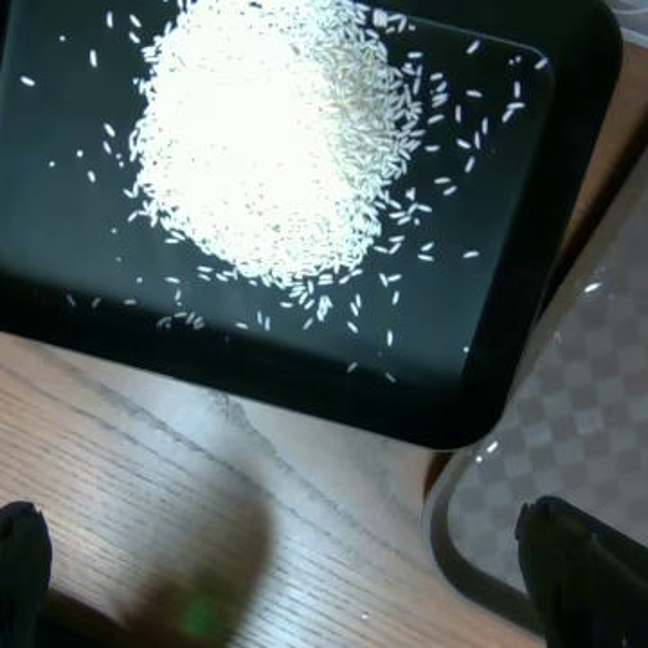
**how much further does the gripper need to advance to be level with the black tray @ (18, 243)
[cm]**
20.4 cm

**Which direction, left or right, aligns the end effector with the black tray?**
left

